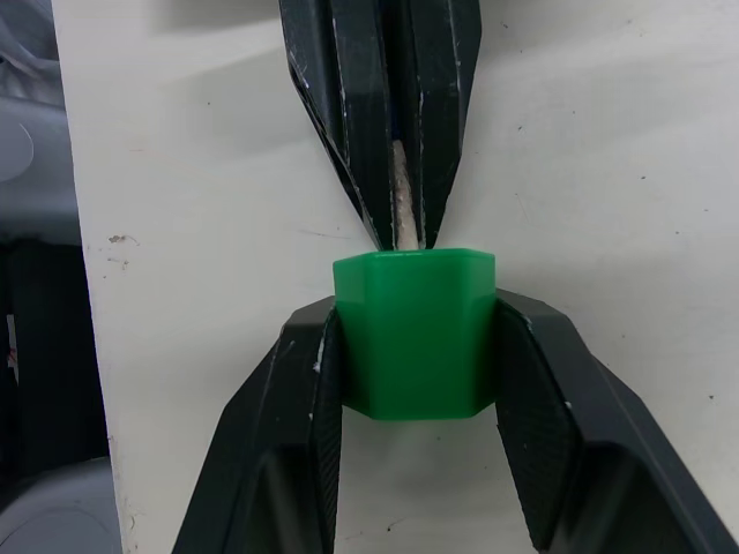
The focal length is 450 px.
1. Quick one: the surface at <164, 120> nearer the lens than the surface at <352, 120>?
No
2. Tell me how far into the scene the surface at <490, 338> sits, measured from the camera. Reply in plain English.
I'd say 8.3 centimeters.
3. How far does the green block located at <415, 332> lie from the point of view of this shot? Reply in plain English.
Its depth is about 7.8 centimeters.
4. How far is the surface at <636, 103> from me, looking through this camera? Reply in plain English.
10.9 centimeters, roughly.
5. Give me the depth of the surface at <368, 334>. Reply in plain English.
7.9 centimeters.
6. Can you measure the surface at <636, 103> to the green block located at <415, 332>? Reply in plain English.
Around 8.3 centimeters, point to point.
